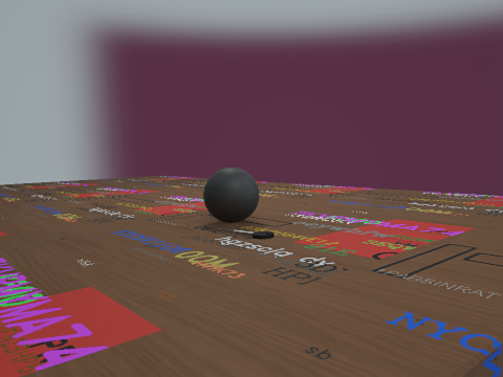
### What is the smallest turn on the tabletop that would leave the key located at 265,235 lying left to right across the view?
50 degrees

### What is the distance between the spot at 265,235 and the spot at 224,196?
3.5 inches

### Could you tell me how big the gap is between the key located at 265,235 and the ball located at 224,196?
1.6 inches

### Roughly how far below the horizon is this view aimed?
5 degrees

